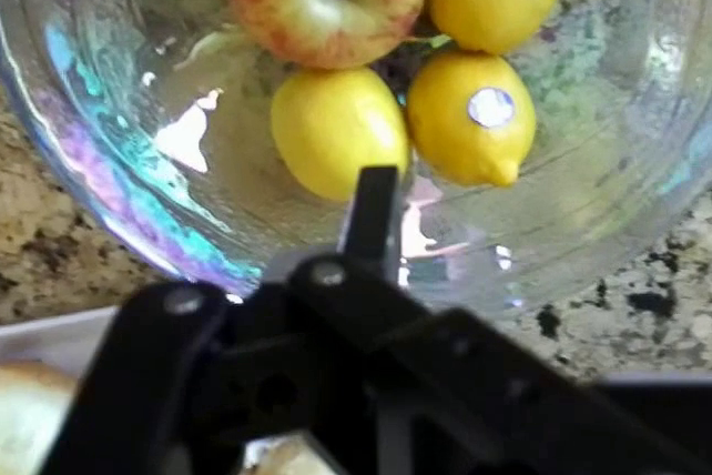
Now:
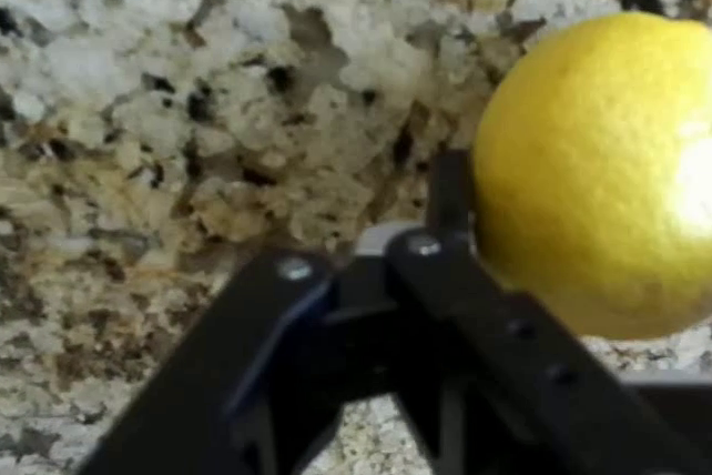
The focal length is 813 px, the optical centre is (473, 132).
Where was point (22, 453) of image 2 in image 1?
hidden
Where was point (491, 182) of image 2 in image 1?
moved
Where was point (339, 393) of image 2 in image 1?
on the gripper
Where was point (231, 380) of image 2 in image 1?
on the gripper
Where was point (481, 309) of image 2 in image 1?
on the gripper
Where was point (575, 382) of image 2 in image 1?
on the gripper
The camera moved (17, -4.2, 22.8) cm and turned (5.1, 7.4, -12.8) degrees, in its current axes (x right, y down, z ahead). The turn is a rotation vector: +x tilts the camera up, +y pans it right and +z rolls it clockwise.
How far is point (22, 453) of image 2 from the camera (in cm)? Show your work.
In image 1: hidden, so can't triangulate
Depth ≈ 22.3 cm
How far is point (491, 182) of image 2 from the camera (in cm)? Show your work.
In image 1: it moved, so can't triangulate
Depth ≈ 14.6 cm
